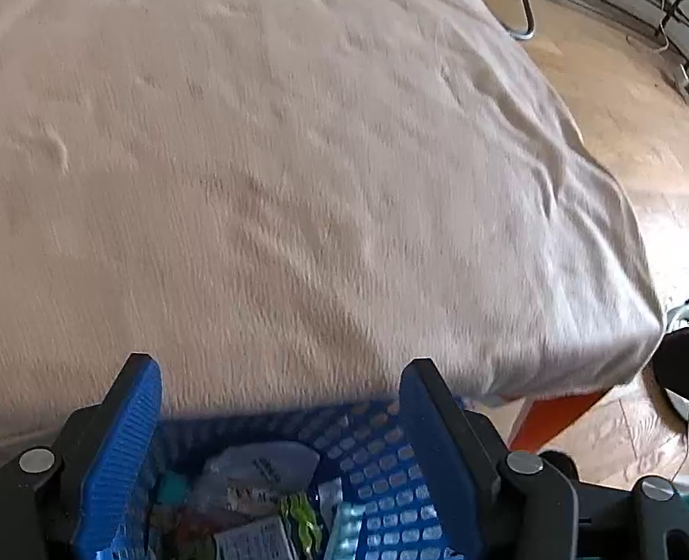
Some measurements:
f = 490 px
the bed seen at [180, 186] ↔ pixel [602, 333] distance: 30.6 cm
viewer distance to pixel [681, 302]: 93.2 cm
the bed seen at [180, 186] camera range: 24.3 cm
nearer the camera, pixel [490, 366] or pixel [602, 333]: pixel [490, 366]
pixel [514, 222] observed depth: 32.9 cm
depth at pixel [493, 501]: 7.5 cm
